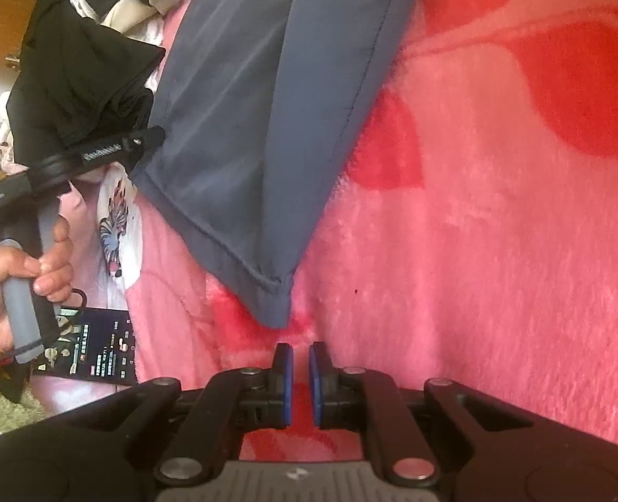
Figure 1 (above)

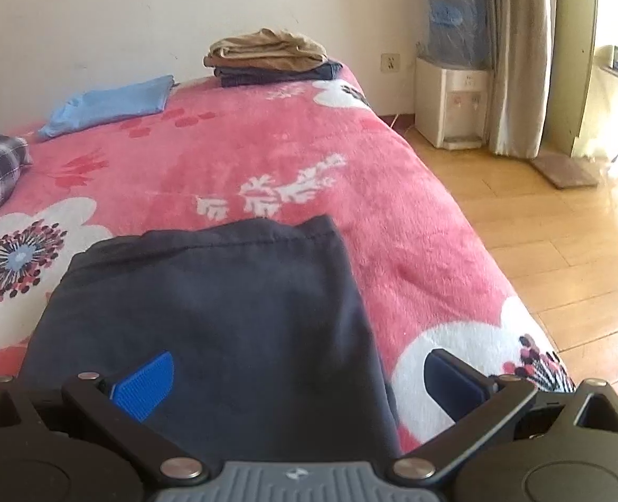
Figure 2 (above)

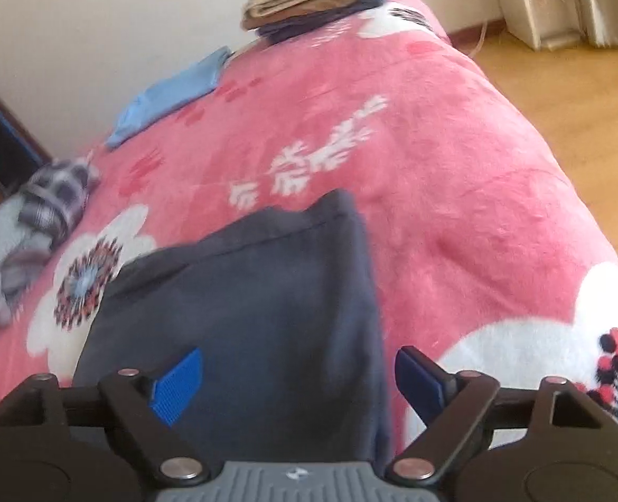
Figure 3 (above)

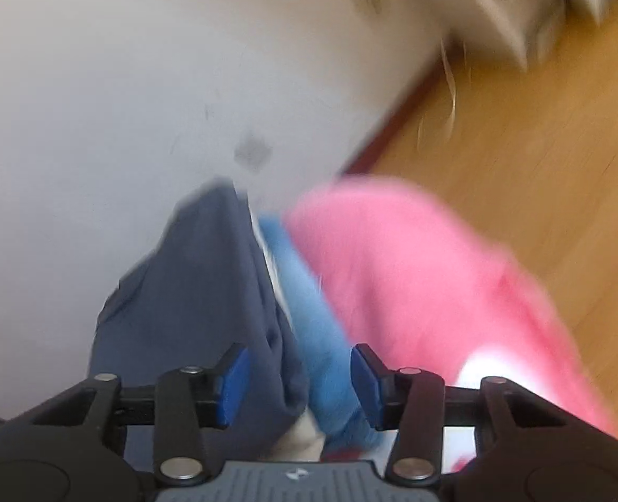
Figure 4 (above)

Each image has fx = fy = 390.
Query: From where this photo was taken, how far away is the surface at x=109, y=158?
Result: Somewhere near 86.5 cm.
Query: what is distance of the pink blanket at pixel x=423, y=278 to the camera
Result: About 25.7 cm from the camera.
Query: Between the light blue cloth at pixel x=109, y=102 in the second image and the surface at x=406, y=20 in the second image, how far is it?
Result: 117.7 cm
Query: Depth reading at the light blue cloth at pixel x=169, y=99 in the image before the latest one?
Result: 74.9 cm, roughly.
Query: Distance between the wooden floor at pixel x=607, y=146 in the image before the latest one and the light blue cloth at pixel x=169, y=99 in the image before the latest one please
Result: ~105.1 cm
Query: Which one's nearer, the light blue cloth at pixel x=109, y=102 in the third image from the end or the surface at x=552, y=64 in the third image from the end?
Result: The light blue cloth at pixel x=109, y=102 in the third image from the end sits closer.
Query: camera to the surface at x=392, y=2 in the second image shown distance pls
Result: It's about 130.1 cm away.
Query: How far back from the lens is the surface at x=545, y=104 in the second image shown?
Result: I'd say 119.6 cm.
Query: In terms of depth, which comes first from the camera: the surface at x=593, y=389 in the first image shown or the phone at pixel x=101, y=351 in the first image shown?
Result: The surface at x=593, y=389 in the first image shown is in front.
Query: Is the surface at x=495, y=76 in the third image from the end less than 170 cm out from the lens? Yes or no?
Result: yes
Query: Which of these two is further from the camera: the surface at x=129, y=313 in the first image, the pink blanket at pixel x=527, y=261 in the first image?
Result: The surface at x=129, y=313 in the first image.
